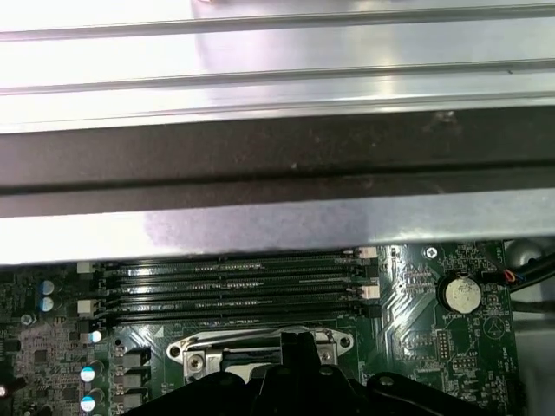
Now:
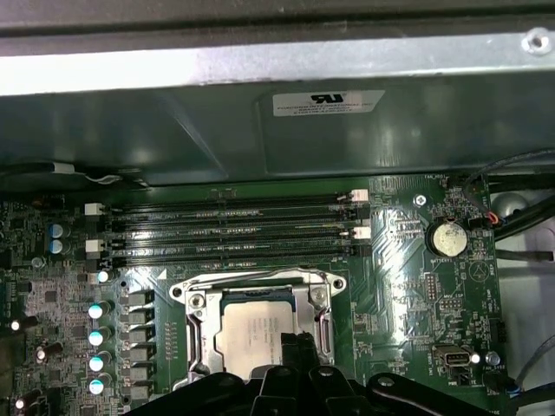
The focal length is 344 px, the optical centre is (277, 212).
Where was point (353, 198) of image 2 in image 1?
[361, 255]
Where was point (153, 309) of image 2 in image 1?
[149, 369]
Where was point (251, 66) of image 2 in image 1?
[256, 232]
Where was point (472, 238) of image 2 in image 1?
[486, 292]
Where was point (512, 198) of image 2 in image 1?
[526, 245]
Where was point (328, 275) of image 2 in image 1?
[334, 333]
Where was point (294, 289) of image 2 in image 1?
hidden
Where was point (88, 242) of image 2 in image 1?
[80, 302]
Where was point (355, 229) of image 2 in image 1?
[364, 288]
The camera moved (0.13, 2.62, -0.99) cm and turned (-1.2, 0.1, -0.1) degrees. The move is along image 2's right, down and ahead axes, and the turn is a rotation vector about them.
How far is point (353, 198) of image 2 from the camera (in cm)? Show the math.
In image 1: (361, 255)
Lens distortion: small
Without the rotation = (361, 255) rotated by (1.2, -0.1, 0.1) degrees = (360, 248)
Parallax in y = 248 - 198 = 50 px
Pixels from centre = 248 - 212 = 36 px
Depth = (focal length * move down - pixels from centre * move ahead) / parallax = (344 * 2.62 - 36 * (-0.99)) / 50 = (901.28 - (-35.64)) / 50 = 936.92 / 50 = 18.7 cm
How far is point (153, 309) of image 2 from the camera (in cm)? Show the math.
In image 1: (149, 369)
Lens distortion: small
Without the rotation = (149, 369) rotated by (1.2, -0.1, 0.1) degrees = (149, 360)
Parallax in y = 360 - 309 = 51 px
Pixels from centre = 360 - 212 = 148 px
Depth = (focal length * move down - pixels from centre * move ahead) / parallax = (344 * 2.62 - 148 * (-0.99)) / 51 = (901.28 - (-146.52)) / 51 = 1047.8 / 51 = 20.5 cm
